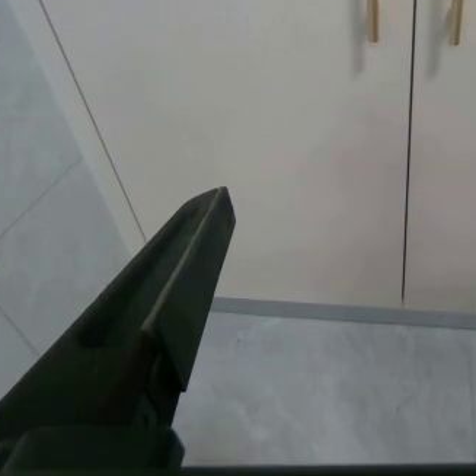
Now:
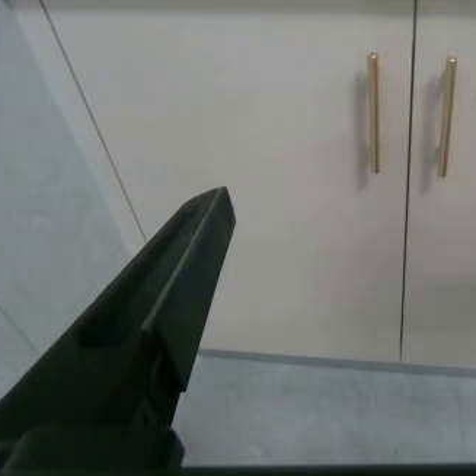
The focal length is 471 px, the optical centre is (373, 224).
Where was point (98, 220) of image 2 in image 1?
[52, 122]
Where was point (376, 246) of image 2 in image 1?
[375, 153]
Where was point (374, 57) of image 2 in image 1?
out of view
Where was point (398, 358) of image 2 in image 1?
[400, 304]
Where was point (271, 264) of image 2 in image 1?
[254, 181]
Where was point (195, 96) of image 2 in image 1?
out of view
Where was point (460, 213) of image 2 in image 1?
[474, 104]
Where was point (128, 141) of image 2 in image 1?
[83, 18]
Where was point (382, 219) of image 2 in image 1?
[381, 115]
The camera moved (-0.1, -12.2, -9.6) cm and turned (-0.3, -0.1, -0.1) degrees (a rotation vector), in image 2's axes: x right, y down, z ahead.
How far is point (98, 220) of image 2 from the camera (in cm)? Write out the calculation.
In image 1: (52, 122)
Lens distortion: too large to triangulate
Estimated depth ≈ 66.1 cm
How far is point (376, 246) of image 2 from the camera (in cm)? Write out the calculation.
In image 1: (375, 153)
Lens distortion: small
Without the rotation = (375, 153) rotated by (0.3, 0.1, 0.1) degrees = (376, 150)
Parallax in y = 150 - 246 = -96 px
Pixels from centre = 150 - 224 = -74 px
Depth = (focal length · move down - pixels from centre · move ahead) / parallax = (471 · (-12.2) - (-74) · (-9.6)) / (-96) = (-5746.2 - 710.4) / (-96) = -6456.6 / (-96) = 67.3 cm
